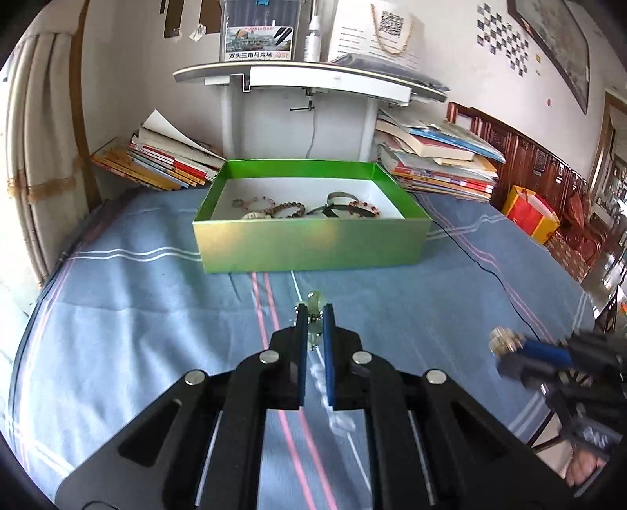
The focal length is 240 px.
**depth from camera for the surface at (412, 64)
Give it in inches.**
Looks like 16.3 inches.

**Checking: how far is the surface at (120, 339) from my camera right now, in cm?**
Estimated at 17.7 centimeters.

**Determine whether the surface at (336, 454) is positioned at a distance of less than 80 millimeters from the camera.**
no

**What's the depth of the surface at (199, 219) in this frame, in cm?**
Close to 24.2 centimeters.

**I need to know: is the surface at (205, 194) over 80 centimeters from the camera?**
no

